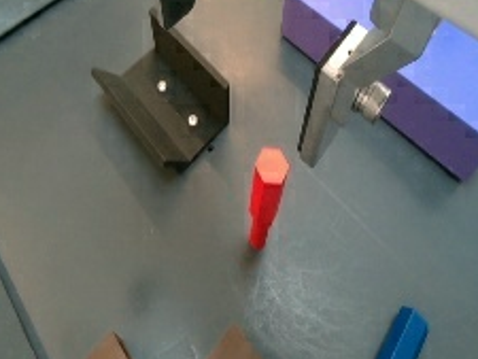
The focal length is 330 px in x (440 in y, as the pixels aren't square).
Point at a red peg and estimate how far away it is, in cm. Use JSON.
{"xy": [270, 168], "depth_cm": 22.2}
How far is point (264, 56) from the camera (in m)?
0.404
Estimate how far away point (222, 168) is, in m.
0.338
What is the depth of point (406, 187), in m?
0.327
